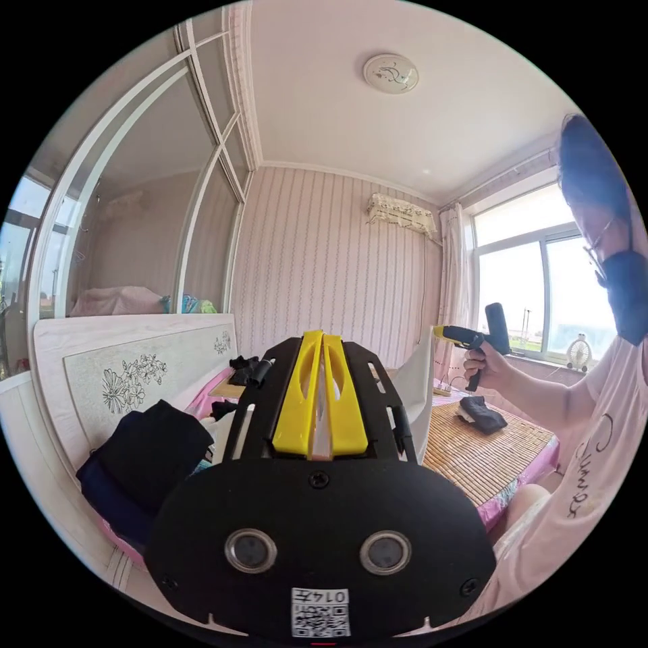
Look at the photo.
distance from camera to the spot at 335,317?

Looks like 225.6 centimetres.

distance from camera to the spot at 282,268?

Looks like 213.2 centimetres.

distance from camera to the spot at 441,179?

Looks like 189.9 centimetres.

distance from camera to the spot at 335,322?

Looks like 226.1 centimetres.

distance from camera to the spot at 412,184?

Looks like 216.2 centimetres.

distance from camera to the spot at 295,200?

Looks like 206.4 centimetres.

